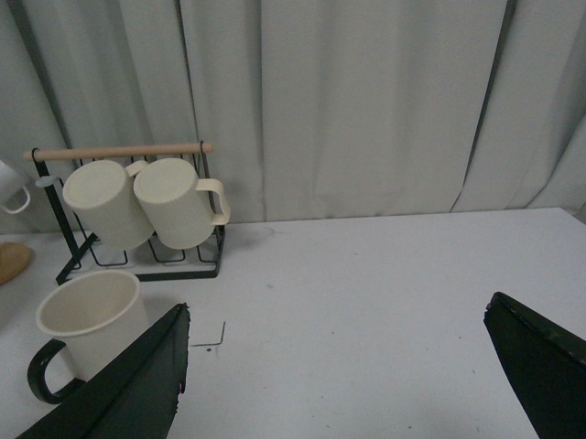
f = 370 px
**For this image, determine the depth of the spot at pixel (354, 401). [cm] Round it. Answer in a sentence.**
From the viewpoint of this photo, the spot at pixel (354, 401) is 35 centimetres away.

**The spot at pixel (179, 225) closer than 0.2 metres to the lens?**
No

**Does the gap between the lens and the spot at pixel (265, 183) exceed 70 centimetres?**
No

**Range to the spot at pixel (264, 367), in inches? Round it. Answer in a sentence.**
The distance from the camera to the spot at pixel (264, 367) is 15 inches.

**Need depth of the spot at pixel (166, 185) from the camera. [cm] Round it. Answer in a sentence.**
Looking through the camera, the spot at pixel (166, 185) is about 43 centimetres away.

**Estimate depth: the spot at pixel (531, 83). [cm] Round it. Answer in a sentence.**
The spot at pixel (531, 83) sits 50 centimetres from the camera.

